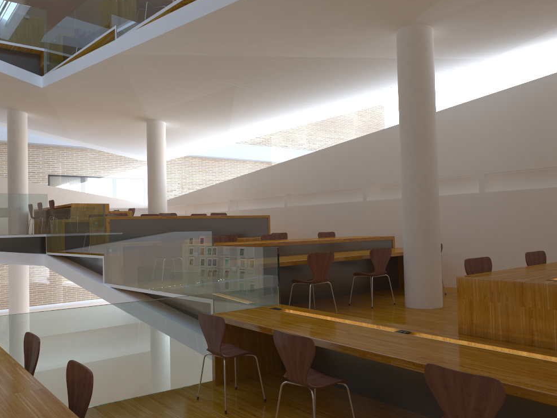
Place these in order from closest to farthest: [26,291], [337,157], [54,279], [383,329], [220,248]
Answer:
[383,329], [220,248], [337,157], [26,291], [54,279]

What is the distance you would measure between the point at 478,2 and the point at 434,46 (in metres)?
1.32

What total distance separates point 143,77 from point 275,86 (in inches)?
86.4

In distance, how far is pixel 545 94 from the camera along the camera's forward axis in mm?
6449

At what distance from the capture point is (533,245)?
21.5 ft

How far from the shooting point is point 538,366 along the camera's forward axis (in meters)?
2.56

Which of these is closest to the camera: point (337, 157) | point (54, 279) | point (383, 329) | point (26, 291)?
point (383, 329)

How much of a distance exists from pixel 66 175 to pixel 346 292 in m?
10.5

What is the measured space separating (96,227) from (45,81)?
139 inches

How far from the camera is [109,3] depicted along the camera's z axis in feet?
25.1

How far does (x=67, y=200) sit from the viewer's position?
14.2 metres

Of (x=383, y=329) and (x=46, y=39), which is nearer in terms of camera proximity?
(x=383, y=329)

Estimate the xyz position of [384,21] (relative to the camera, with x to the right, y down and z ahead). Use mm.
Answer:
(1208, -2129, 5733)

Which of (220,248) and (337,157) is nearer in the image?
(220,248)

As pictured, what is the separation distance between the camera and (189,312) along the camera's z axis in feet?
14.2

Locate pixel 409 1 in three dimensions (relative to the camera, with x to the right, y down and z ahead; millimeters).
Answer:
(1351, -2131, 5189)

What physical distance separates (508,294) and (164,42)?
5424mm

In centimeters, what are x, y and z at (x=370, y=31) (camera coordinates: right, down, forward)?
(111, -213, 605)

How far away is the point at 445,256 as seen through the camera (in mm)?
7581

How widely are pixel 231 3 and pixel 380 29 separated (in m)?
1.82

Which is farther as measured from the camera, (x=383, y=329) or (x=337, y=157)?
(x=337, y=157)

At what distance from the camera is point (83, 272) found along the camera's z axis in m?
8.36

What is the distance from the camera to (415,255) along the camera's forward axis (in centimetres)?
574
